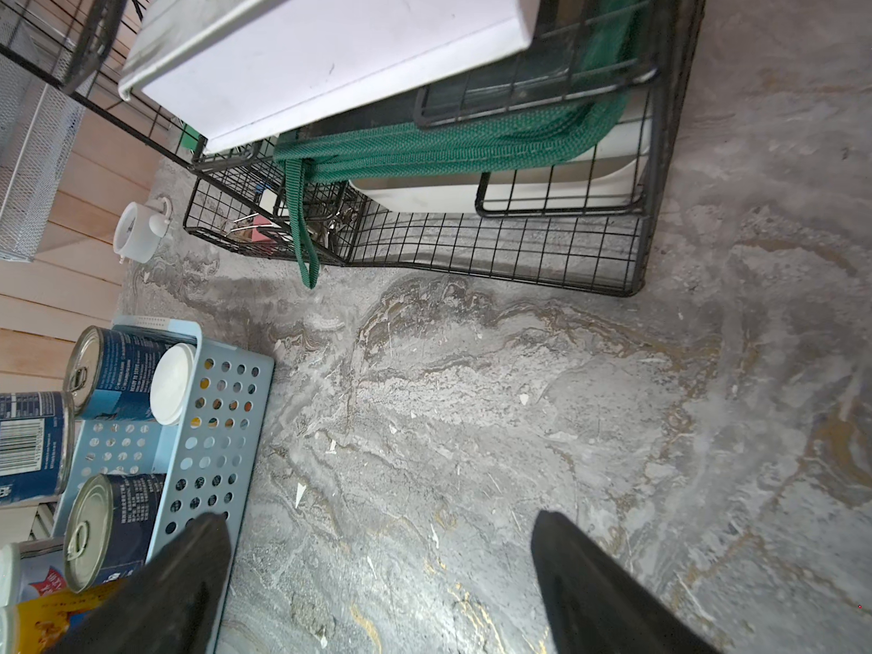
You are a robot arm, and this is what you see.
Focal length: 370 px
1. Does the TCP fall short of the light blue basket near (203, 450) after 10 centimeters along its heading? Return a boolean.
True
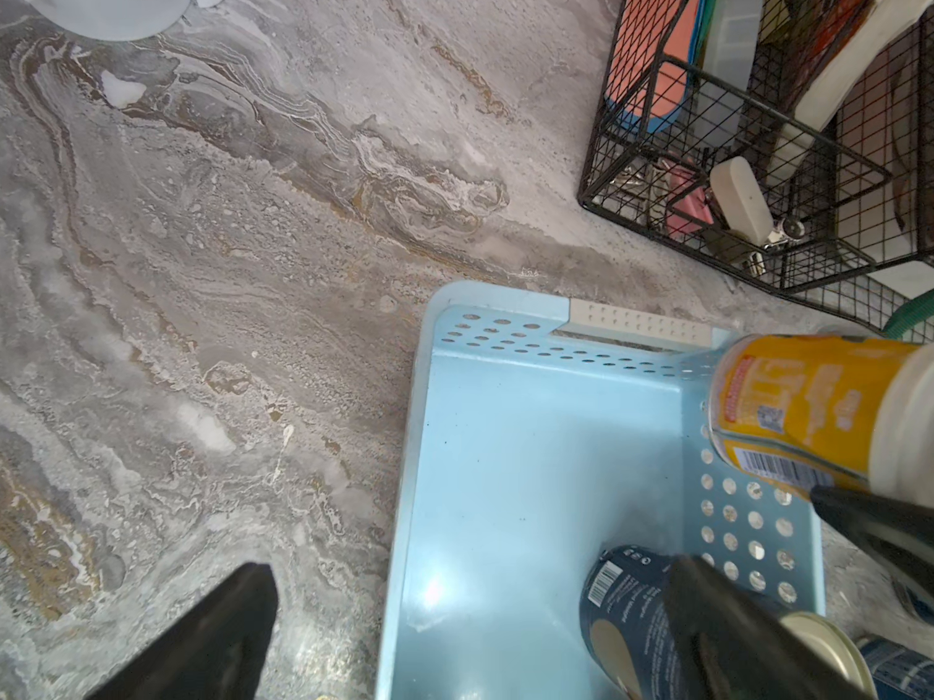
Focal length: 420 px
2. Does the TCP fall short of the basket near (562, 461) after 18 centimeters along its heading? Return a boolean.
False
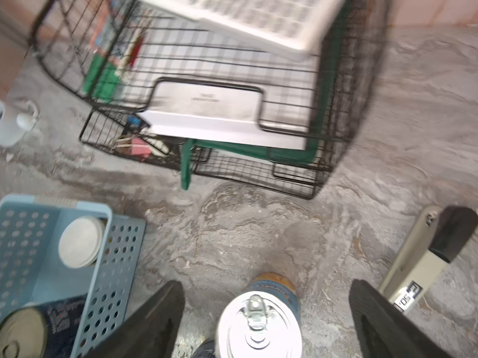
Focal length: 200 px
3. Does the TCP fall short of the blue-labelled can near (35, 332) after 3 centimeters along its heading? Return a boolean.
True
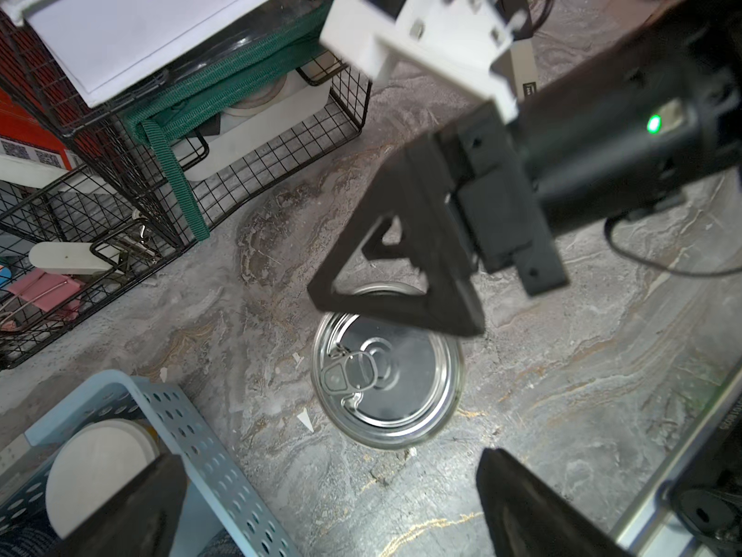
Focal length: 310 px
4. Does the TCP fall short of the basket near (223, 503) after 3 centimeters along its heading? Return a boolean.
True
